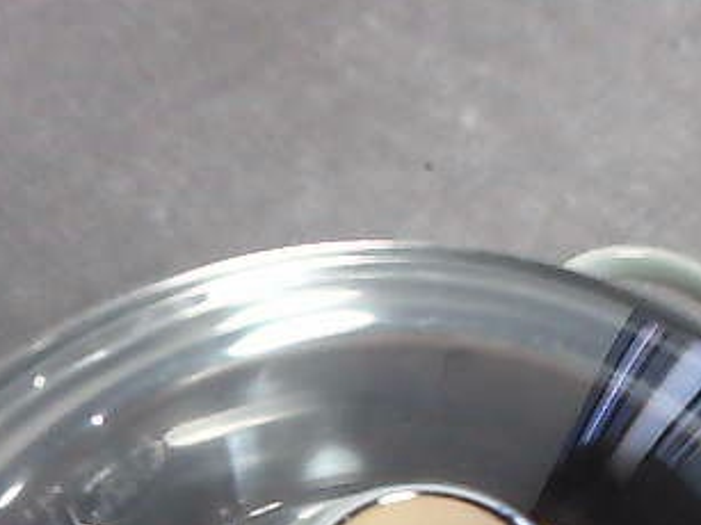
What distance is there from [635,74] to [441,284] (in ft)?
0.998

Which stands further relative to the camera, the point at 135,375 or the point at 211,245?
the point at 211,245

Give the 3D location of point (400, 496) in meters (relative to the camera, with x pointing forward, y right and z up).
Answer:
(0.166, 0.008, -0.038)

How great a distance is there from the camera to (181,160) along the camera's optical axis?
0.482 meters

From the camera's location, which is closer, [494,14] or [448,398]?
[448,398]

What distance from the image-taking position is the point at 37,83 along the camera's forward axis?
1.681 feet

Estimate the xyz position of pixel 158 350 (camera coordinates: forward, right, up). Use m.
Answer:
(0.256, -0.046, -0.021)

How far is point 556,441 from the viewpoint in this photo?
268mm

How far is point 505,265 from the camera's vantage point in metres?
0.270

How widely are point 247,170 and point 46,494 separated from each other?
10.08 inches

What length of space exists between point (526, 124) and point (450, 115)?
0.121ft

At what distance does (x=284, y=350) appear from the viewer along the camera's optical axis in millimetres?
266

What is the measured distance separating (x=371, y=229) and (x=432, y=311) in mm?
191

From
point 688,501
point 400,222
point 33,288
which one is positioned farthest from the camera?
point 400,222

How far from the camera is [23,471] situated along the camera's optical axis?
0.786 feet

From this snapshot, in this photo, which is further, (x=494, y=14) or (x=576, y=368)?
(x=494, y=14)

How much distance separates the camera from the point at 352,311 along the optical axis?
26.9cm

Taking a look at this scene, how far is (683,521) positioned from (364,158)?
0.271 m

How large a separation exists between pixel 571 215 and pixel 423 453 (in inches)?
8.70

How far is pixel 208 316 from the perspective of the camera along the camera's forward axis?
261 millimetres

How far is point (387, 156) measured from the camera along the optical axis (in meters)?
0.487

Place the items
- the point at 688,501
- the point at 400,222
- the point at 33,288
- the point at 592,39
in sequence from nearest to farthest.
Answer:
the point at 688,501 → the point at 33,288 → the point at 400,222 → the point at 592,39

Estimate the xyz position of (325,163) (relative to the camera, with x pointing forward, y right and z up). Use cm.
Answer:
(48.3, -1.1, 4.5)
